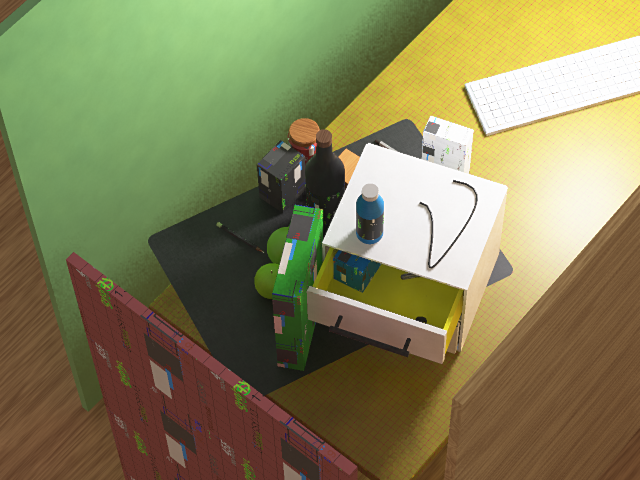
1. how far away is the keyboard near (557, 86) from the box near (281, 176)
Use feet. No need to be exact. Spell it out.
Two feet
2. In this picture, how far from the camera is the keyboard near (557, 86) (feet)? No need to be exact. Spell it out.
Twelve feet
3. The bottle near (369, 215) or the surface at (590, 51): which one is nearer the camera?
The bottle near (369, 215)
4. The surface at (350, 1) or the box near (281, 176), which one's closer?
The box near (281, 176)
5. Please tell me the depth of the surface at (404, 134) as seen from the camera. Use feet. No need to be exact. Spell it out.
Twelve feet
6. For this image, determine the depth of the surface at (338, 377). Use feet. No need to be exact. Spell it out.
Eleven feet
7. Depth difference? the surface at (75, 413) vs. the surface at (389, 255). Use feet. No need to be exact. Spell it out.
Four feet
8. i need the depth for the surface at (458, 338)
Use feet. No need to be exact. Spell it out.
Eleven feet
